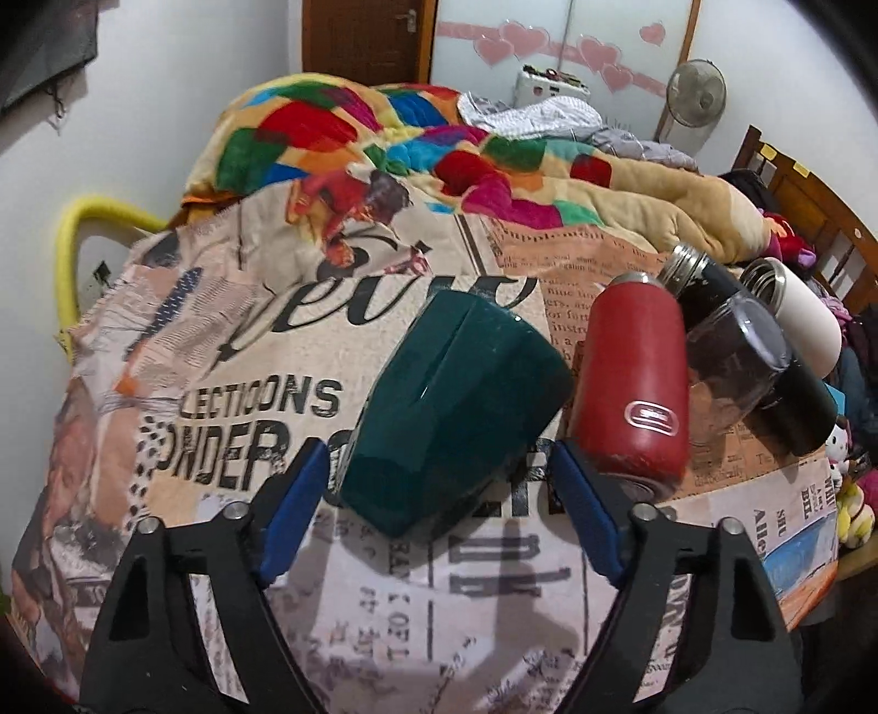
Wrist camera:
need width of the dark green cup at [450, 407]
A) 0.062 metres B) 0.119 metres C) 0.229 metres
A

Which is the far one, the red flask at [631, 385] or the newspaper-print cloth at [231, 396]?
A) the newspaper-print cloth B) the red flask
A

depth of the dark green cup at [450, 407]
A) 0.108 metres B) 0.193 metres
A

